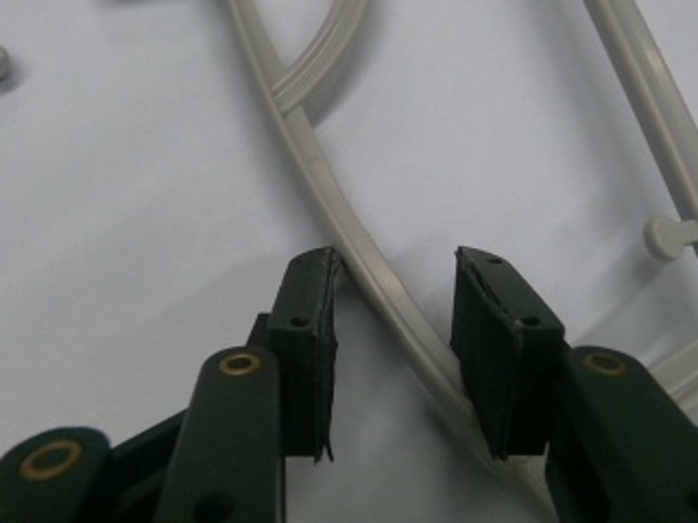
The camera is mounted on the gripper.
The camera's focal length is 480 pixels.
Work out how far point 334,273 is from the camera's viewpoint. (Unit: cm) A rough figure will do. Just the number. 9
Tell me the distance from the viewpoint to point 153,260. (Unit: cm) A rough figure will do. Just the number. 11
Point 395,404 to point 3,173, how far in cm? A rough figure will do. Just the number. 11
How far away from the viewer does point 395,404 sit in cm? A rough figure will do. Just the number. 11
